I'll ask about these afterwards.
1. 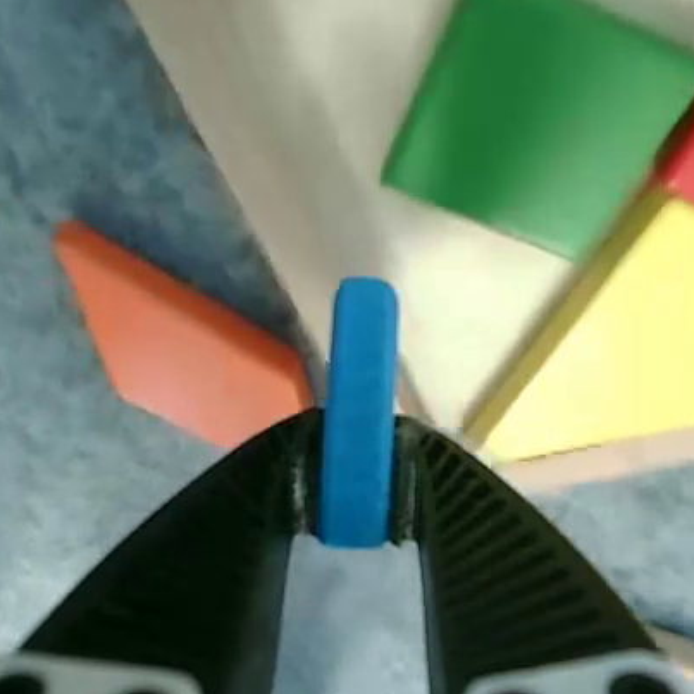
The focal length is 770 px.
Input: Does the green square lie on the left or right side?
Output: Right.
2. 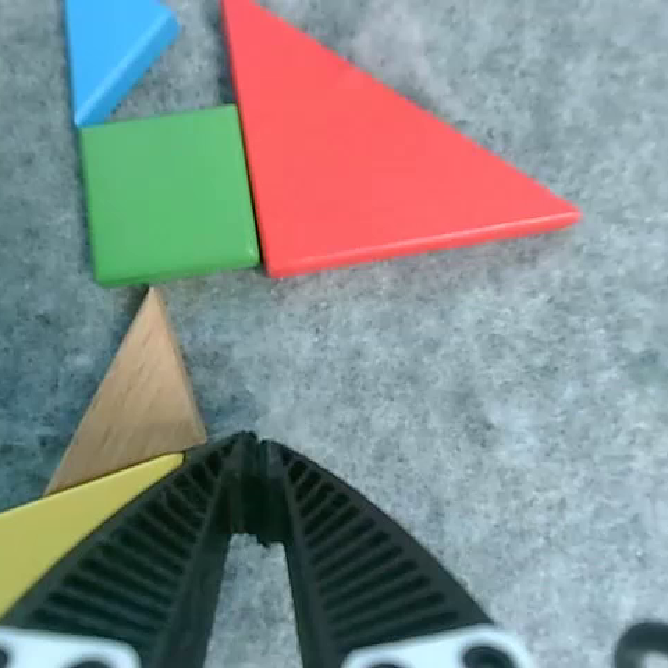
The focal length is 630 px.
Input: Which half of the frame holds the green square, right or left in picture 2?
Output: Left.
